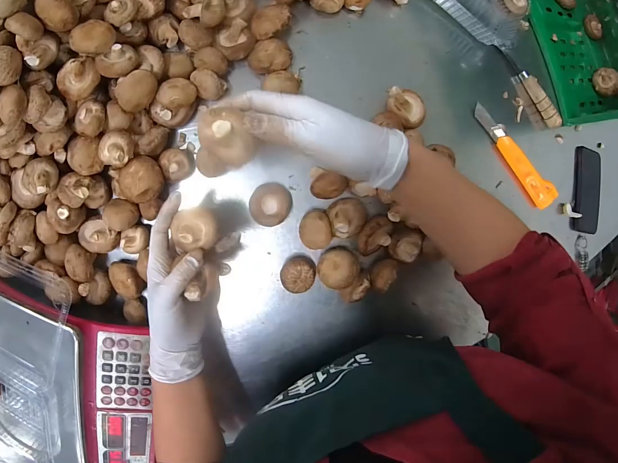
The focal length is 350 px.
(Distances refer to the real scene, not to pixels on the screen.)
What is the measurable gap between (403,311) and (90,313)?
417 millimetres

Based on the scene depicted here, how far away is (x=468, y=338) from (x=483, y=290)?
0.585 feet

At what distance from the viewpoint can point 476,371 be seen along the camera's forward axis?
23.9cm

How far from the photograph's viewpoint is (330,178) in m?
0.366

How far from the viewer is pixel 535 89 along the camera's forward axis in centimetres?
39.7

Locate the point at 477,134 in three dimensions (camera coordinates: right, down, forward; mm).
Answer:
(231, -127, 415)

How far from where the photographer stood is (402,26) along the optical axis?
389mm

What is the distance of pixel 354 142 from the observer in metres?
0.256

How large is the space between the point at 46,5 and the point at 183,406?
432 mm

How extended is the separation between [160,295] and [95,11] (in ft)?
1.032

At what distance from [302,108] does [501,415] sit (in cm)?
27.4

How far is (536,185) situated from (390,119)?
0.246m

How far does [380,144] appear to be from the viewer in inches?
10.24

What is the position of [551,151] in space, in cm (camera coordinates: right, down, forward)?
(38.6, -11.9, 43.3)

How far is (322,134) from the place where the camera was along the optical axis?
250mm

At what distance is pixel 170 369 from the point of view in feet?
1.018

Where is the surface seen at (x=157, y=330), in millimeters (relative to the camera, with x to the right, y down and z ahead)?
(-145, 99, 305)

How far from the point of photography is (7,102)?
21.9cm
